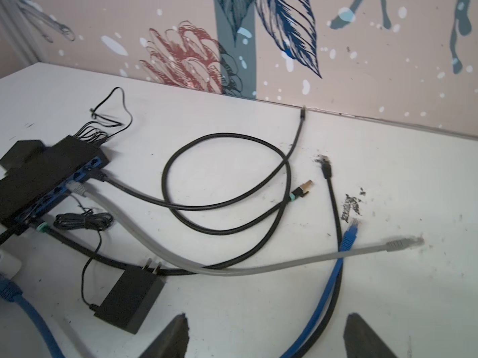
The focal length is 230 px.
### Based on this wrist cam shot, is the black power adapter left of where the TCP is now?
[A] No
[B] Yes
B

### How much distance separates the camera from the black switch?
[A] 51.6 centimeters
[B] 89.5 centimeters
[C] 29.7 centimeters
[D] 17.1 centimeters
C

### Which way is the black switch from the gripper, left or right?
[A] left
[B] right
A

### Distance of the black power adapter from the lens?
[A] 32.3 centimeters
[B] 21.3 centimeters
B

